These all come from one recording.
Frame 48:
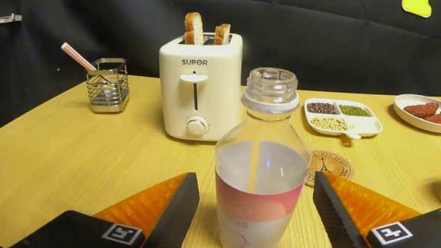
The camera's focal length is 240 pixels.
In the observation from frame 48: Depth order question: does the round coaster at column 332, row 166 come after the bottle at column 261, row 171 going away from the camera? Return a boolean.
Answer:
True
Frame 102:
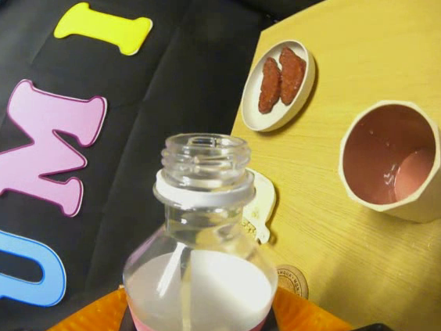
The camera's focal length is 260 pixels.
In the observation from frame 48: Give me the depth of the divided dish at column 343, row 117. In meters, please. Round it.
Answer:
About 0.44 m from the camera.
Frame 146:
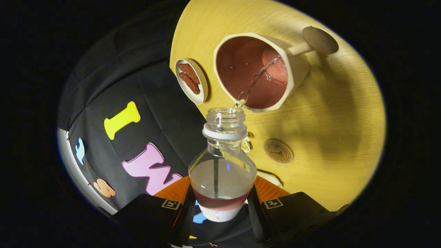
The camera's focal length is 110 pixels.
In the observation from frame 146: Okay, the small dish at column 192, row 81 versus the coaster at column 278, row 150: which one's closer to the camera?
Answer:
It's the coaster.
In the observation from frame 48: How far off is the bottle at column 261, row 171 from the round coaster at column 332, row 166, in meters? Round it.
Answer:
Roughly 0.23 m in a straight line.
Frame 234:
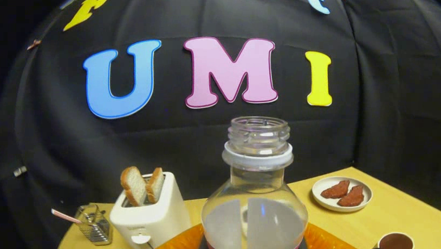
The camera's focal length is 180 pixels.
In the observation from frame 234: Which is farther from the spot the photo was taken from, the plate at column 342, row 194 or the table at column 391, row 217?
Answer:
That's the plate.
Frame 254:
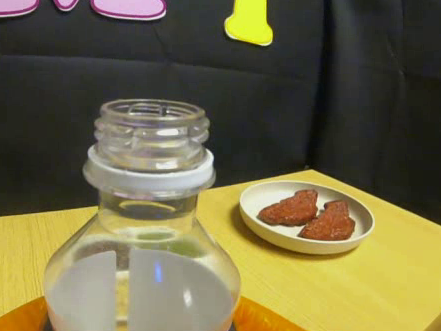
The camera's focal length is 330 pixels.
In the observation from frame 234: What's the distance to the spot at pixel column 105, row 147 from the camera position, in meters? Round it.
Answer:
0.54 m, roughly.
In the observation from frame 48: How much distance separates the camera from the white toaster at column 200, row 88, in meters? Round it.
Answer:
That's 0.33 m.
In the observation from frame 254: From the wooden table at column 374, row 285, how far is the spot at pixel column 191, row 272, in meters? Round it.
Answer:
Roughly 0.33 m.
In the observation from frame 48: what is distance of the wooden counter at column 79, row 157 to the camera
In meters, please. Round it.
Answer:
0.33 m from the camera.
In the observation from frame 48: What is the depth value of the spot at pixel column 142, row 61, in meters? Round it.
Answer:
The spot at pixel column 142, row 61 sits about 0.68 m away.
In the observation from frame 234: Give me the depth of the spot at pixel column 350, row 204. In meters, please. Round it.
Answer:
Depth: 0.34 m.
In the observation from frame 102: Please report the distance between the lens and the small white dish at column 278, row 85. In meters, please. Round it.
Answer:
The small white dish at column 278, row 85 sits about 0.49 m away.
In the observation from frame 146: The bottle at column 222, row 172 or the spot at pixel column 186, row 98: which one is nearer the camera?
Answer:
The bottle at column 222, row 172 is nearer.
